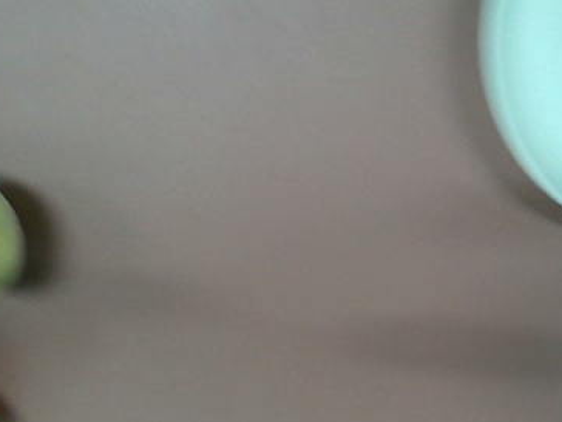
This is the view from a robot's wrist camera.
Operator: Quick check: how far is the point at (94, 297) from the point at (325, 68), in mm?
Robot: ~224 mm
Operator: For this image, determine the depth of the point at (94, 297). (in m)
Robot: ~0.432 m
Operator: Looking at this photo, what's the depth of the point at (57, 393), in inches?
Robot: ~17.9 in
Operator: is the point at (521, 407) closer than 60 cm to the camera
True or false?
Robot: true
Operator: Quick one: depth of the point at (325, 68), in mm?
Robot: ~365 mm
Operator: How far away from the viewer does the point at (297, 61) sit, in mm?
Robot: ~368 mm
